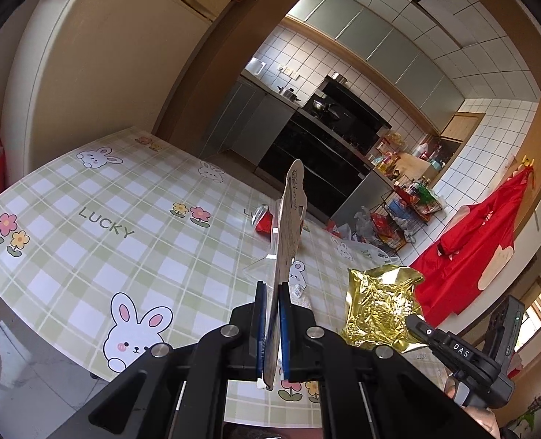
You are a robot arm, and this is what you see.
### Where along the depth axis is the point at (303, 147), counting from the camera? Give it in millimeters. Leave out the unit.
2058

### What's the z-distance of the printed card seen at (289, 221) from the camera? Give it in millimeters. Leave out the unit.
137

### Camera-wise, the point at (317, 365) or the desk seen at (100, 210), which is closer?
point at (317, 365)

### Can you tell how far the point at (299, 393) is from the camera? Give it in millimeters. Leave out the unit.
229

